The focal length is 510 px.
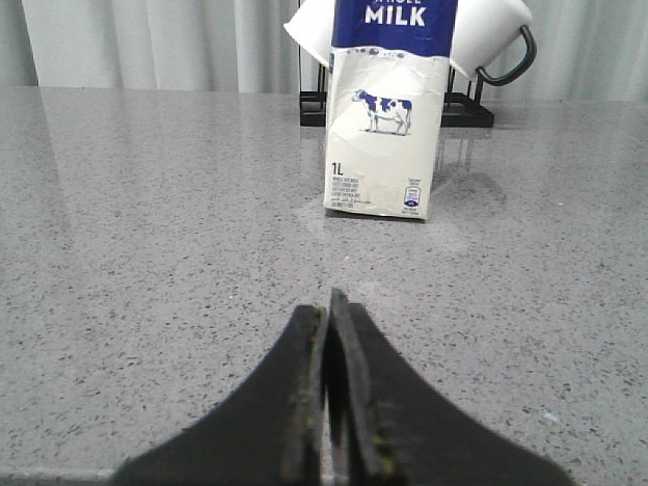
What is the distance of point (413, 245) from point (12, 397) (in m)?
0.225

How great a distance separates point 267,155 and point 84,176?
16.1cm

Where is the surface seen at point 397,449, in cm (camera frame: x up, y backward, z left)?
(-2.5, -6.3, -0.9)

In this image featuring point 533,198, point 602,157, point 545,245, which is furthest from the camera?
point 602,157

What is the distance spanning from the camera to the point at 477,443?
0.215 ft

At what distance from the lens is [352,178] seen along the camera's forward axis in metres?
0.345

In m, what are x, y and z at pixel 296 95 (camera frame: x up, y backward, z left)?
(0.222, -0.755, 0.041)

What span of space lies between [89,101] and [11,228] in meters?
0.410

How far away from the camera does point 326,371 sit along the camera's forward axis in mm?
107

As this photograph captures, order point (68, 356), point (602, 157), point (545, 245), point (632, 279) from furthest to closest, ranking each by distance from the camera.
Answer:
point (602, 157) > point (545, 245) > point (632, 279) > point (68, 356)

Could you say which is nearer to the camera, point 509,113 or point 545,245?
point 545,245

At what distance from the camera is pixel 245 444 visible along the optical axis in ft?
0.209

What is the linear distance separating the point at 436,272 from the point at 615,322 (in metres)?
0.091

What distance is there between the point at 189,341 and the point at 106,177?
0.247 m

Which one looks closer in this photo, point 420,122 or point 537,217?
point 420,122

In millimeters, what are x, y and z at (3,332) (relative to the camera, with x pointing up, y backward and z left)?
(-42, -244, 150)

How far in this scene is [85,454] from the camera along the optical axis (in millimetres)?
184

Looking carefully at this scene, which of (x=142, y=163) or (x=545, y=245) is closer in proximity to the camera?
(x=545, y=245)

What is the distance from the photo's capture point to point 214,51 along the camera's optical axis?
74.3 cm

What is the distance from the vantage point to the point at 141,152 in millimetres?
492

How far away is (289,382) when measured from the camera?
0.268 feet

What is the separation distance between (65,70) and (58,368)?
653 millimetres

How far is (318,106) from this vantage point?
0.640 meters
